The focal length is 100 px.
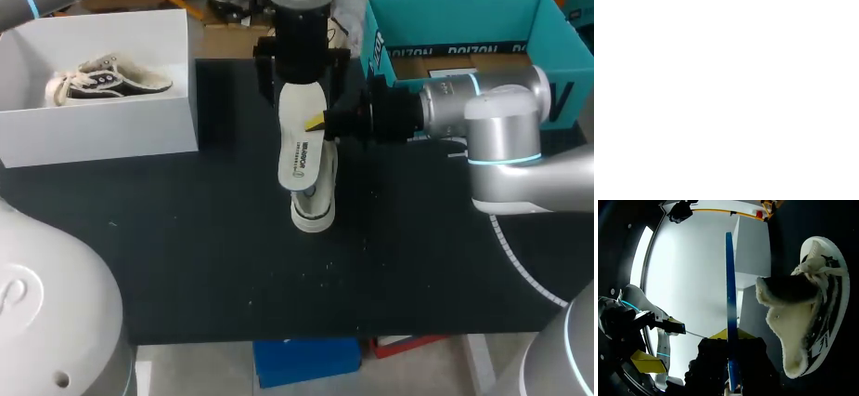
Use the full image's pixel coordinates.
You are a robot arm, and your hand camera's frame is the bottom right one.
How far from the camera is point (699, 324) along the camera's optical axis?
5.088ft

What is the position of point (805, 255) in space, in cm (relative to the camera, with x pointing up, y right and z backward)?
(6.8, 12.3, -10.6)

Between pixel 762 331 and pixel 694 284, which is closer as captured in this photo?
pixel 762 331

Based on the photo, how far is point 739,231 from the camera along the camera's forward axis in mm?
314

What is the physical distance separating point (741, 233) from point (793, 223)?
20.4 cm

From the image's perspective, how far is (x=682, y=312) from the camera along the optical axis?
150.5cm

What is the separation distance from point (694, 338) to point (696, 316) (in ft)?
1.255

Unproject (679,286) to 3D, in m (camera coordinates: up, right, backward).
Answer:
(0.187, -0.832, -1.479)

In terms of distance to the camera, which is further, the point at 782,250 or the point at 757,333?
the point at 757,333

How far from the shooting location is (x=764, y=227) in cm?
32.9

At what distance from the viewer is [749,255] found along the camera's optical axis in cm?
31.7

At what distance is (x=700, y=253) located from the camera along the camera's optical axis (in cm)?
147.5

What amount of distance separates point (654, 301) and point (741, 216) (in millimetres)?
1896

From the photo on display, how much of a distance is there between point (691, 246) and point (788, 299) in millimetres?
1793

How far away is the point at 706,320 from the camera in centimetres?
156.3

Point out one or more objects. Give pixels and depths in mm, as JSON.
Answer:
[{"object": "fleece-lined shoe", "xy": [815, 314], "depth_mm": 67}, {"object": "insole", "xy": [730, 287], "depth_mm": 86}]

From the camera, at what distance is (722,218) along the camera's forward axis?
1.449 m

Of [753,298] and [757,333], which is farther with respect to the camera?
[753,298]
